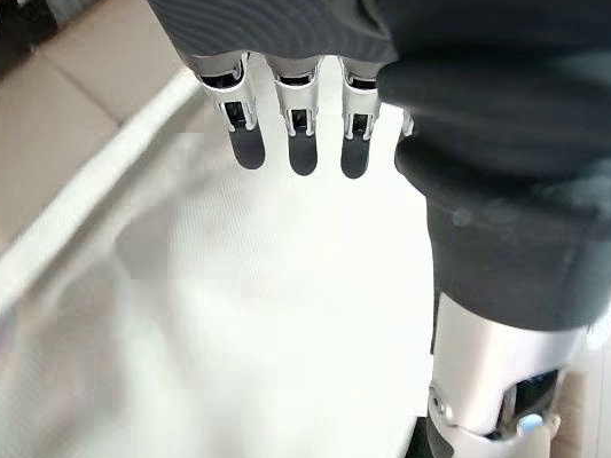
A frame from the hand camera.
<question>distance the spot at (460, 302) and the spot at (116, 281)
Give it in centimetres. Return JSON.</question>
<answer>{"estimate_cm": 23}</answer>
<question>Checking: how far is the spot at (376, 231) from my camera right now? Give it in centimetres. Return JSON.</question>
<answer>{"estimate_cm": 33}</answer>
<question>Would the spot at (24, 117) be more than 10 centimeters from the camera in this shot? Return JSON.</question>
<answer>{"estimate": true}</answer>
